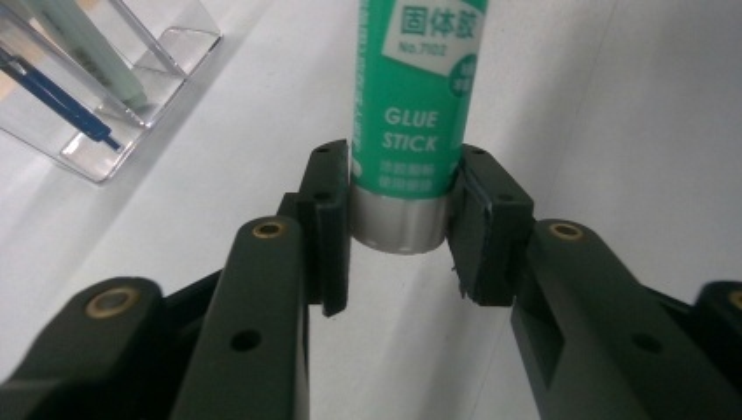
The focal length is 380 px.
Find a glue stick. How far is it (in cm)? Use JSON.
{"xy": [419, 34], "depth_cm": 8.0}
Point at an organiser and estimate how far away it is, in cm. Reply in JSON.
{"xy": [102, 56], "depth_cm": 19.6}
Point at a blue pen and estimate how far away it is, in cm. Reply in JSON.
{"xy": [86, 123], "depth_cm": 20.3}
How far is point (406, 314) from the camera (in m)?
0.142
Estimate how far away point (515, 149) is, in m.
0.162
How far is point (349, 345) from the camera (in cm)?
14.2
